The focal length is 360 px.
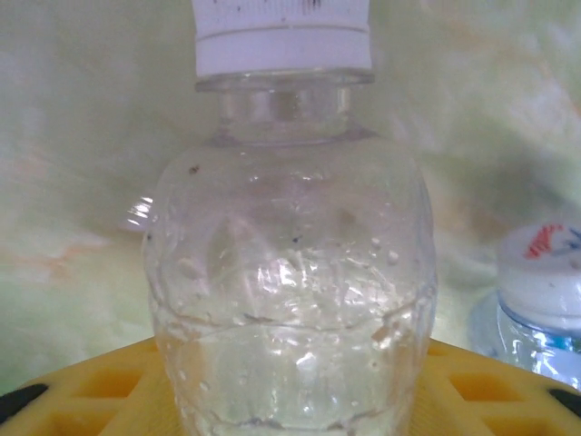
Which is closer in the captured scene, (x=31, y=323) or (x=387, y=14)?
(x=387, y=14)

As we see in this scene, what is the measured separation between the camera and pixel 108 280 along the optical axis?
0.410 ft

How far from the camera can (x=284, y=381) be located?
0.065 meters

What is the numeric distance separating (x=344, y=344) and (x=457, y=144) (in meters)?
0.082

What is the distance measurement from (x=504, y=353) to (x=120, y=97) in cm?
16.7

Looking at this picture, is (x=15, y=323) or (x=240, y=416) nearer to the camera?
(x=240, y=416)

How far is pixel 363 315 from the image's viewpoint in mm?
67

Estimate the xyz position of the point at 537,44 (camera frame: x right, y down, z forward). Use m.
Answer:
(0.075, -0.053, 0.108)

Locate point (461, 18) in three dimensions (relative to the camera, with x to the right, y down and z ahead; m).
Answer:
(0.051, -0.059, 0.105)

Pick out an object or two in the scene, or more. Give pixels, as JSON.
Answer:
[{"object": "clear bottle", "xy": [290, 272]}]

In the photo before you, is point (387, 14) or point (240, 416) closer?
point (240, 416)

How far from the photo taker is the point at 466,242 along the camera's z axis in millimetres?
126

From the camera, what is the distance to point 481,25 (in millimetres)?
105

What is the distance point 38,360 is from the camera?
13.4cm

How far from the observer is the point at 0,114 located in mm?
107

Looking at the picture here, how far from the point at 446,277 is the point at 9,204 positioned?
15.2cm

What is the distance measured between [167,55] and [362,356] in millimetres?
96

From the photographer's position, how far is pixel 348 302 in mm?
67
